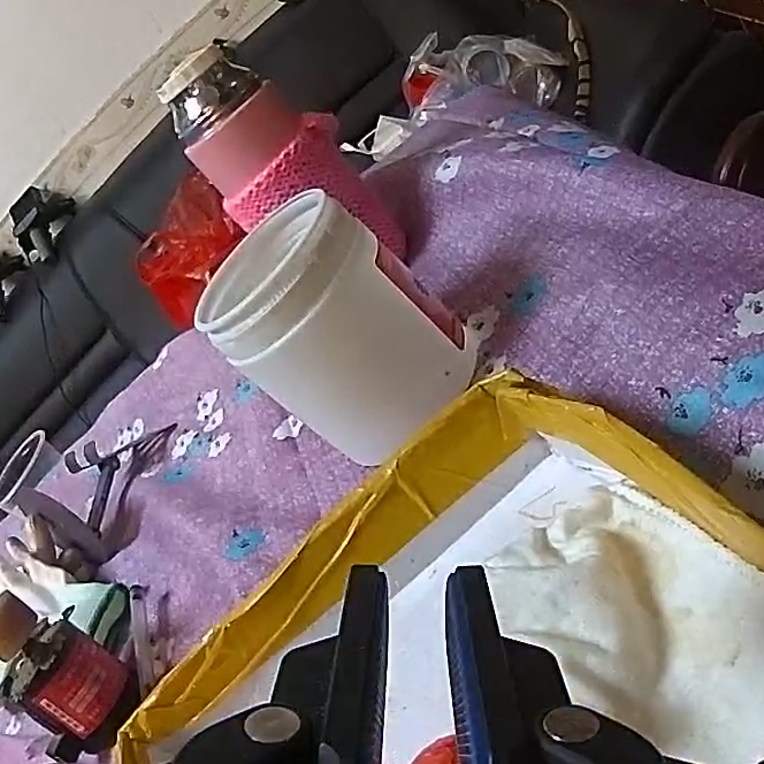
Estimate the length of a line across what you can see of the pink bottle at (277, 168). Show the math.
True size ≈ 8.3 cm
Edges: (226, 207), (335, 126)
Apparent size = √((335 − 226)² + (207 − 126)²) = 136 px
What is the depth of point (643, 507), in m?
0.219
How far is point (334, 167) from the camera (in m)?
0.407
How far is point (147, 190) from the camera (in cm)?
135.4
